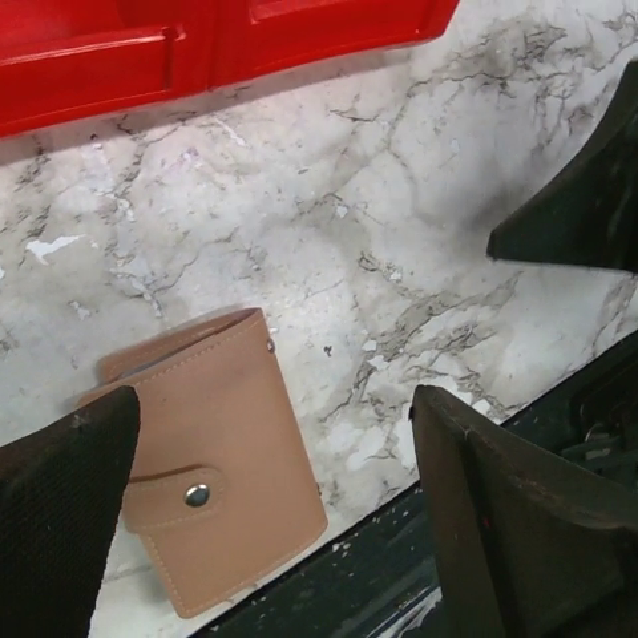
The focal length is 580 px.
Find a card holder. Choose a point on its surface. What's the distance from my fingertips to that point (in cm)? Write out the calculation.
Where the fingertips would meet: at (274, 398), depth ≈ 14.9 cm
Card holder: at (221, 508), depth ≈ 22.9 cm
Forward = object depth - fingertip depth = 22.9 - 14.9 = 8.0 cm
Right of the fingertips ≈ -2.5 cm
Down from the fingertips ≈ 5.4 cm
Distance = √(forward² + right² + down²) = √(8.0² + (-2.5)² + 5.4²) = 10.0 cm
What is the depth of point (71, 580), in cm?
10.4
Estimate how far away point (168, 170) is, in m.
0.229
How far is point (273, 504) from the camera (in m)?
0.243
